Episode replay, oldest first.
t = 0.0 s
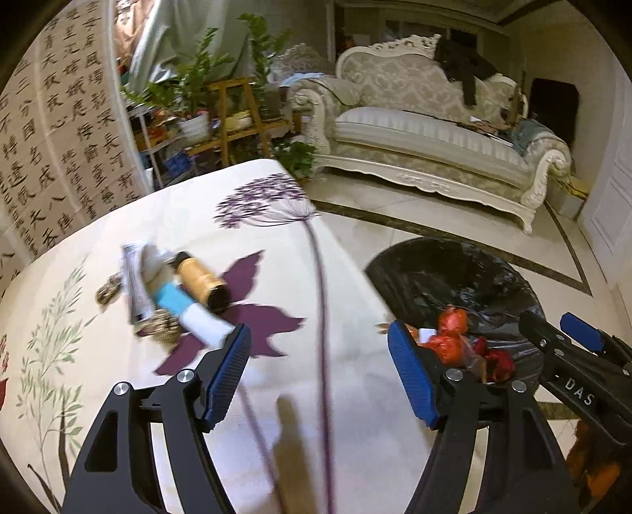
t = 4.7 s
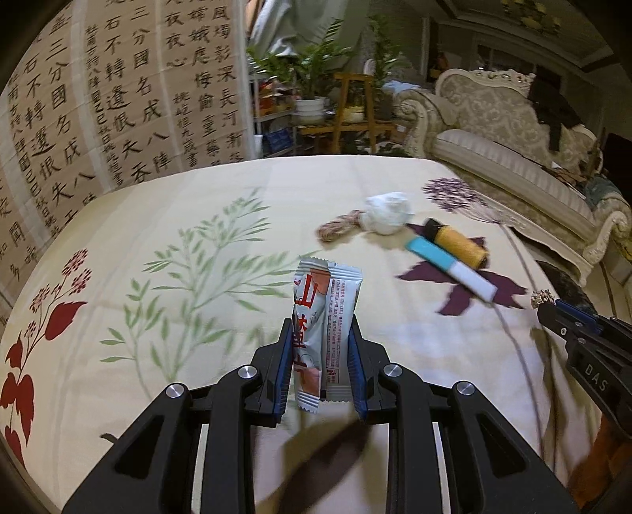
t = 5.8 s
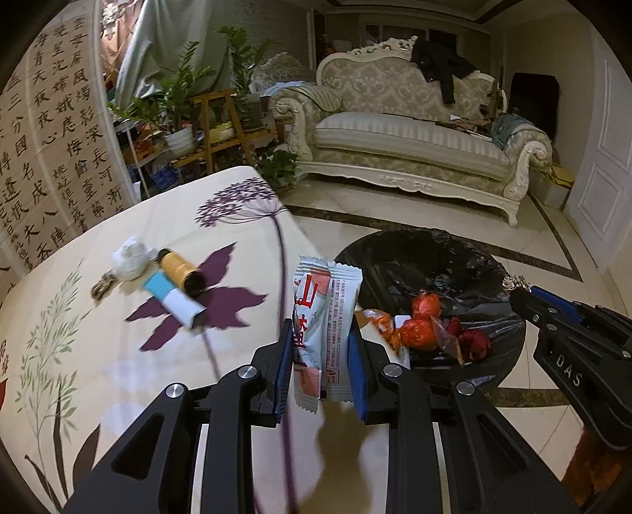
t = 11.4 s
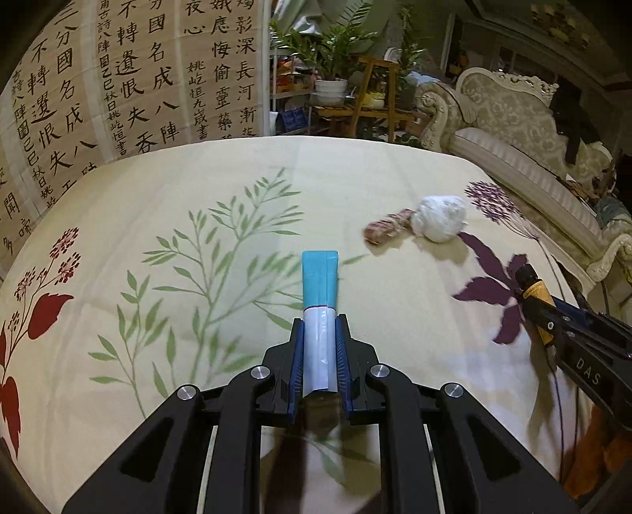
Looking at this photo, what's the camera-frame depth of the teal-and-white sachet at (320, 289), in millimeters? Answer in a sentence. The camera's distance to the teal-and-white sachet at (320, 289) comes out to 132 mm.
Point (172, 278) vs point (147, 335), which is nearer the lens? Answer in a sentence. Between point (147, 335) and point (172, 278), the nearer to the camera turns out to be point (147, 335).
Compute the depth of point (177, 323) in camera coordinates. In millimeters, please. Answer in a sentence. Seen from the camera, point (177, 323) lies at a depth of 129 mm.
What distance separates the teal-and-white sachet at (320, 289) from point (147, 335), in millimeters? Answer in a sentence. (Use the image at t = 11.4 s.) The Euclidean distance from the teal-and-white sachet at (320, 289) to point (147, 335) measures 113 mm.
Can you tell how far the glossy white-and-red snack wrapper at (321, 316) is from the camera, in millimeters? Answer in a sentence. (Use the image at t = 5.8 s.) The range from the camera to the glossy white-and-red snack wrapper at (321, 316) is 102 mm.
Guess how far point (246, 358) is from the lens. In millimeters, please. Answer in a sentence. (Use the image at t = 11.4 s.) From where the picture was taken, point (246, 358) is about 121 mm away.
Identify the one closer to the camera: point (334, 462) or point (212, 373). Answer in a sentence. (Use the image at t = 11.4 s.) Of point (334, 462) and point (212, 373), the lower depth value goes to point (334, 462).
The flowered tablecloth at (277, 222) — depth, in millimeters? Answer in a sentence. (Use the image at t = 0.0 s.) The flowered tablecloth at (277, 222) appears at a camera distance of 236 mm.
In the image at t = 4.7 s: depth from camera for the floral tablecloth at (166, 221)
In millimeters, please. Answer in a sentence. Measured from the camera, the floral tablecloth at (166, 221) is 258 mm away.
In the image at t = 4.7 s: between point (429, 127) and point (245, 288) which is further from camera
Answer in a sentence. Comparing point (429, 127) with point (245, 288), the object at greater depth is point (429, 127).
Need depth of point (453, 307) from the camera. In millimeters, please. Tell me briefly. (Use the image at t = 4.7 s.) The z-distance from the camera to point (453, 307) is 168 mm.
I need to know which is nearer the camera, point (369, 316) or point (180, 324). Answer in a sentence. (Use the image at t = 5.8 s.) Comparing how far point (369, 316) and point (180, 324) are from the camera, the nearer is point (180, 324).
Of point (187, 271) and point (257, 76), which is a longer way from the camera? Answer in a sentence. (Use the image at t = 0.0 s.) Looking at point (187, 271) and point (257, 76), the one further back is point (257, 76).
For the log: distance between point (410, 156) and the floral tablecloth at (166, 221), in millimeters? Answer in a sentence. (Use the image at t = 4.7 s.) The distance separating point (410, 156) and the floral tablecloth at (166, 221) is roughly 1461 mm.
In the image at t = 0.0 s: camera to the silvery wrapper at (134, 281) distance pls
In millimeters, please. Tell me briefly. The silvery wrapper at (134, 281) sits 156 mm from the camera.
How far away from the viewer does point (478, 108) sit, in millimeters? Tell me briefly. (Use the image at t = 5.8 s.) Point (478, 108) lies at roughly 1294 mm from the camera.
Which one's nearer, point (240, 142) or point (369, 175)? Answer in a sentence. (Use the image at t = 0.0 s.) Between point (240, 142) and point (369, 175), the one closer to the camera is point (240, 142).
